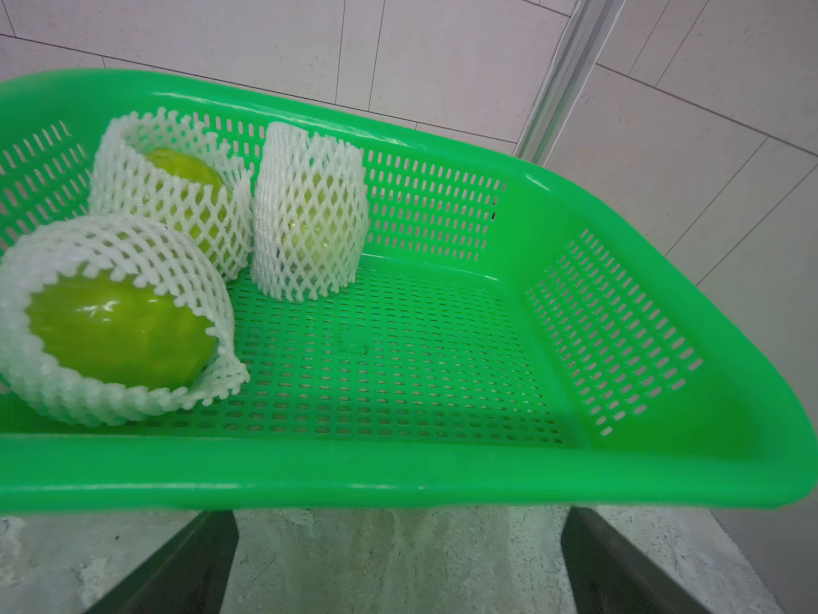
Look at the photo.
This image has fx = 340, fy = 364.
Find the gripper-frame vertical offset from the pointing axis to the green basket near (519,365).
You'd move 5.0 cm down.
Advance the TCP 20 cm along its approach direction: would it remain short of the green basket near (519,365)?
No.
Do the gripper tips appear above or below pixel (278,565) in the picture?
In the picture, the gripper tips are above pixel (278,565).
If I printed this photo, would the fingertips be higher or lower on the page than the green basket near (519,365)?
In the photo, the fingertips appear lower than the green basket near (519,365).
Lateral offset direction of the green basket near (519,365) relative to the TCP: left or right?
I'd say right.
